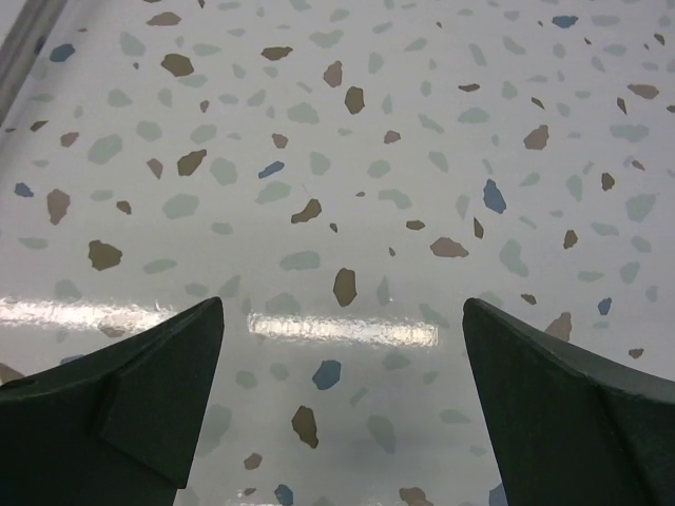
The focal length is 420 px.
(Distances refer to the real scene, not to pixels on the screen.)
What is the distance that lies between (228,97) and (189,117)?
2.6 cm

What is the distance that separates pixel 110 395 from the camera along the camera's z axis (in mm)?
79

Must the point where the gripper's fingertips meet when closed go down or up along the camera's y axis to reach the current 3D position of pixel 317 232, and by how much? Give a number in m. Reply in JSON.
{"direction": "up", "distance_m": 0.033}

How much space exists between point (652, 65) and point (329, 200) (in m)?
0.246

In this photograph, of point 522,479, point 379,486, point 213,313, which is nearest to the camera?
point 522,479

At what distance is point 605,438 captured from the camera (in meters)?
0.069

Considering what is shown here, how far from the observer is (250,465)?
18.9 centimetres

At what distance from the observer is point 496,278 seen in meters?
0.227

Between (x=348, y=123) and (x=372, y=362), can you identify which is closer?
(x=372, y=362)

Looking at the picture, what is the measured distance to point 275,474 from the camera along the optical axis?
189 mm

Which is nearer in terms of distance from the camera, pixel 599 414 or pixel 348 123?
pixel 599 414

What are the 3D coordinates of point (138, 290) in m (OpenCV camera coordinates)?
(-0.106, 0.016, 0.211)

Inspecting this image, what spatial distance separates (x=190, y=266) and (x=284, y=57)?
147 mm

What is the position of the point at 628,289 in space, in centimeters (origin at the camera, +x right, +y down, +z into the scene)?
(15.8, 1.7, 23.0)

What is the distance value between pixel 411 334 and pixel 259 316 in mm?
78

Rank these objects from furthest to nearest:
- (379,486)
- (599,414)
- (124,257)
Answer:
(124,257) > (379,486) > (599,414)

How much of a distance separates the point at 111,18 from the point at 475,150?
0.247 m

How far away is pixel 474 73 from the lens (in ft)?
0.884

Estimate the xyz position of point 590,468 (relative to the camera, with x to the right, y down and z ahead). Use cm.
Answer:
(4.4, 3.8, 7.3)

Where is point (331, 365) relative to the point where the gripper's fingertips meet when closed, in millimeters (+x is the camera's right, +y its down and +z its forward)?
(-6, 35, 57)

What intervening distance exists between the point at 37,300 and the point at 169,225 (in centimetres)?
7.4

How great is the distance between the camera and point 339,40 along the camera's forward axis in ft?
0.888

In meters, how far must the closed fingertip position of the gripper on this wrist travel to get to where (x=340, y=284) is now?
0.070

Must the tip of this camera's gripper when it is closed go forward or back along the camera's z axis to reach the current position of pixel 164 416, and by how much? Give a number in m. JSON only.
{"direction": "back", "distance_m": 0.047}

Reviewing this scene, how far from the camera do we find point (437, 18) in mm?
282

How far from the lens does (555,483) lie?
86 millimetres
